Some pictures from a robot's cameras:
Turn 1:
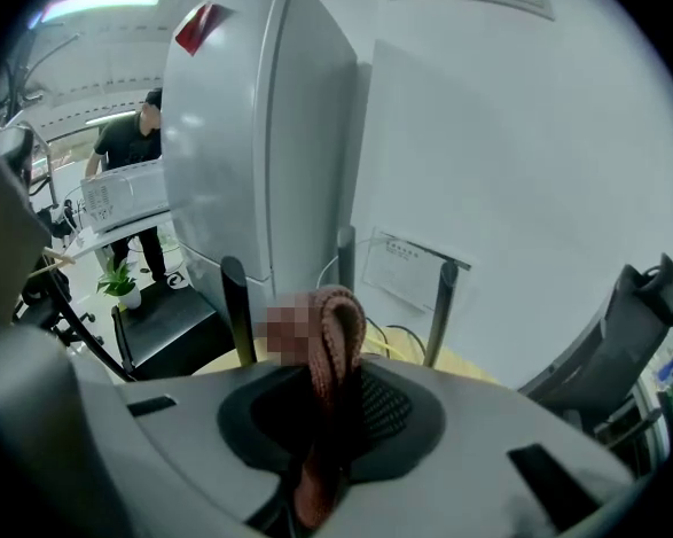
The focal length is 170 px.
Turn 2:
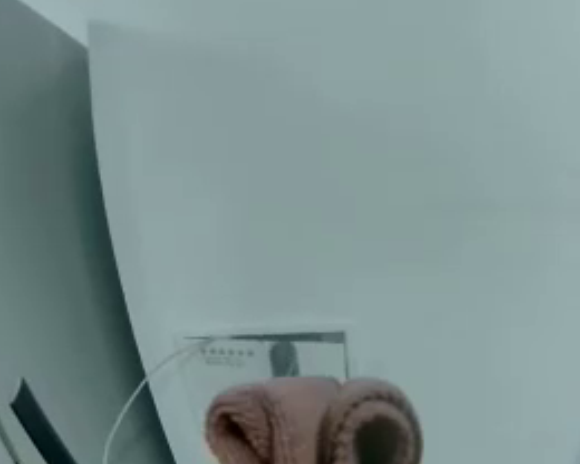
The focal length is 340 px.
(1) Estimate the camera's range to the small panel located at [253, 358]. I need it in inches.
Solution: 20.8 inches
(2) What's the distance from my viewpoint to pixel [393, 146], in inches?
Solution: 19.0 inches
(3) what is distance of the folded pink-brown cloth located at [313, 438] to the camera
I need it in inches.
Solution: 3.0 inches
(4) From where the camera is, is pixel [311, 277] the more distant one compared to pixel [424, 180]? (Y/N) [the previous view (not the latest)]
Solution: Y
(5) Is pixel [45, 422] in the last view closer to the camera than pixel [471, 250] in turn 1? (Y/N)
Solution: Y
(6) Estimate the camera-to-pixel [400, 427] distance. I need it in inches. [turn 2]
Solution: 3.1 inches
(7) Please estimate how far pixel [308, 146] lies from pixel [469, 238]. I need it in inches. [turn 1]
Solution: 20.1 inches
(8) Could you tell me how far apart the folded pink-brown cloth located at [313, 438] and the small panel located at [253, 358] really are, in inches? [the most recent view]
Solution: 19.0 inches
